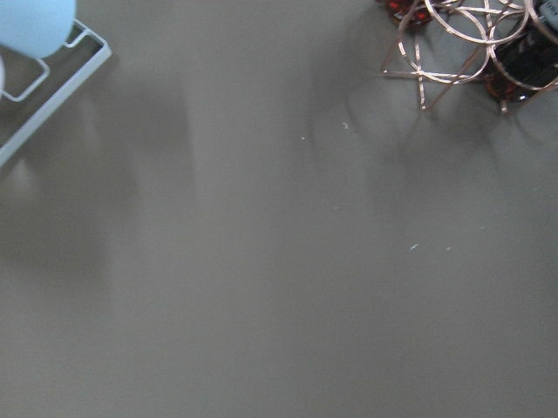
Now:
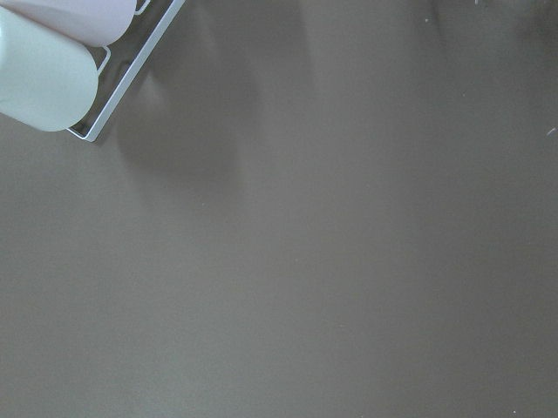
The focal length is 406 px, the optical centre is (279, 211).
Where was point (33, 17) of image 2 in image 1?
out of view
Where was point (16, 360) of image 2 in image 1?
out of view
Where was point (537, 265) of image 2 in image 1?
[460, 331]
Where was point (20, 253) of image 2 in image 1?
out of view
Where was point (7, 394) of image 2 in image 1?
out of view
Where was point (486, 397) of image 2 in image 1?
out of view
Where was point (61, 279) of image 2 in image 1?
out of view
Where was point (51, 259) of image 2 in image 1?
out of view
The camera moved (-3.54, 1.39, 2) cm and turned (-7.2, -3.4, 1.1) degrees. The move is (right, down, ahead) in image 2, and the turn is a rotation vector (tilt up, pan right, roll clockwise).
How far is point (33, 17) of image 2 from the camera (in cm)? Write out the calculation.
Match in image 1: out of view, so can't triangulate
Depth by eye: about 26.8 cm
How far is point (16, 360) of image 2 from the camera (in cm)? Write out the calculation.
Match in image 1: out of view, so can't triangulate
Depth by eye: about 40.5 cm
